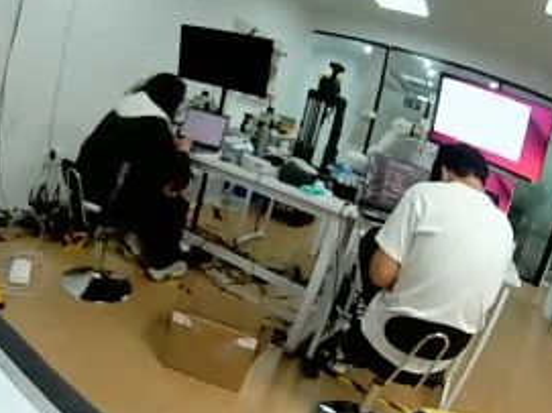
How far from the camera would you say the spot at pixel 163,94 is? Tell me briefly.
I'd say 2.0 m.
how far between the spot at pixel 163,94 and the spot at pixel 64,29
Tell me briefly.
Estimated: 1.2 m.
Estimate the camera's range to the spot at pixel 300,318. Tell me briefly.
Maybe 2.0 m.
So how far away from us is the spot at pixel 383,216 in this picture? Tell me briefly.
1.9 m or so.
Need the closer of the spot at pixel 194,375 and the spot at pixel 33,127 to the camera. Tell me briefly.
The spot at pixel 194,375, by the look of it.
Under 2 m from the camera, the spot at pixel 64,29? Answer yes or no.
no
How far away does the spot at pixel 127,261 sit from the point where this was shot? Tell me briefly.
Somewhere near 2.4 m.
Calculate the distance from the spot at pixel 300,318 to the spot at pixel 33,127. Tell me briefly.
approx 2.1 m
